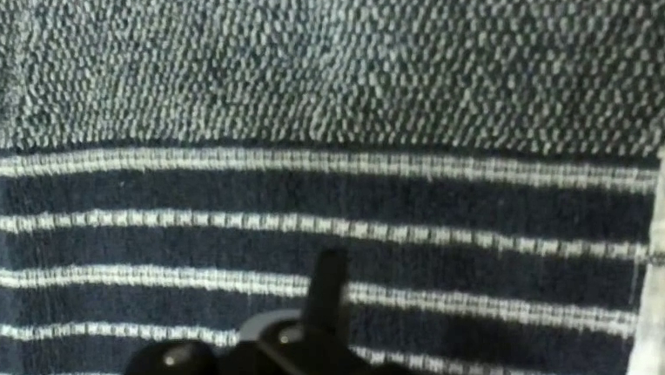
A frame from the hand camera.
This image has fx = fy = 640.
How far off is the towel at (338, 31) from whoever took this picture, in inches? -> I'd estimate 6.9 inches.
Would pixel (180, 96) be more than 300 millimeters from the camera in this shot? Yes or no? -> No.
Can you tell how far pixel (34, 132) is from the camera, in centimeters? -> Pixel (34, 132) sits about 22.1 centimeters away.
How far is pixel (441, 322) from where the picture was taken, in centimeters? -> It's 18.3 centimeters away.
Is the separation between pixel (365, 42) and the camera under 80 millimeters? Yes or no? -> No.
